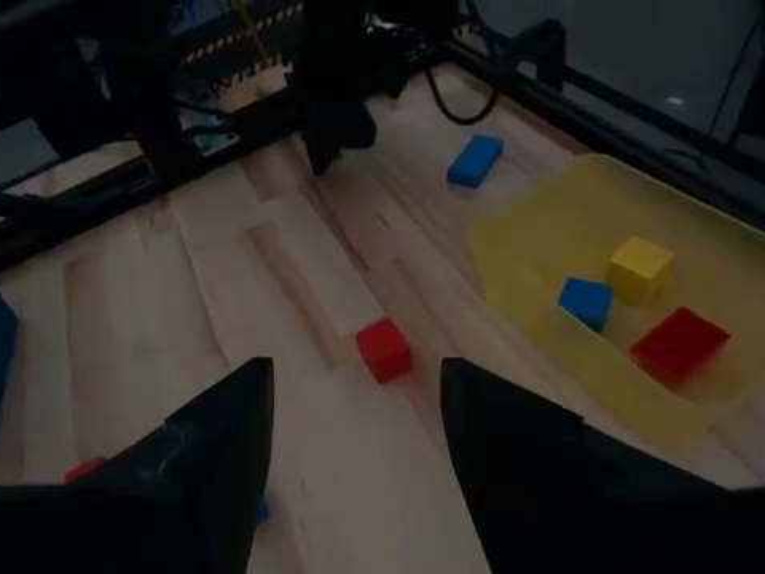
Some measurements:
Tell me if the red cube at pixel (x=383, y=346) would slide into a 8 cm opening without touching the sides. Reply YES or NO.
YES

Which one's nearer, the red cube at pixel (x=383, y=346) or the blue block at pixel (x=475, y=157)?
the red cube

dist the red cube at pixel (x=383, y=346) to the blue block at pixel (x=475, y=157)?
9.3 in

